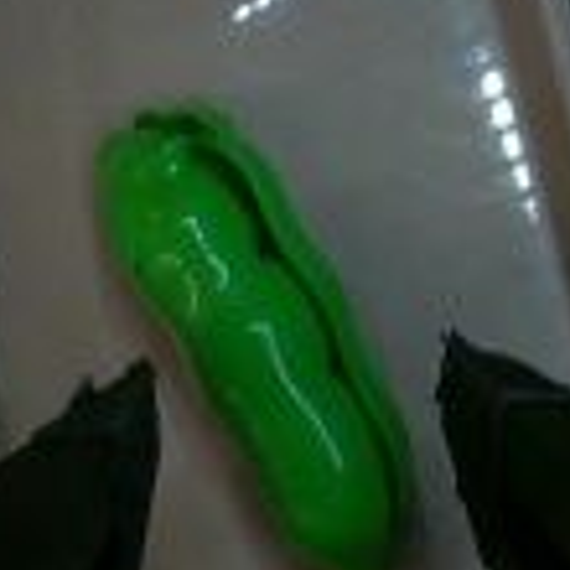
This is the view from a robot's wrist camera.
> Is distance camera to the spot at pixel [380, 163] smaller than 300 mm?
yes
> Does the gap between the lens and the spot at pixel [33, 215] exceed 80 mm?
yes
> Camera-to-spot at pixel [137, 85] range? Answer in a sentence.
I'd estimate 186 mm.
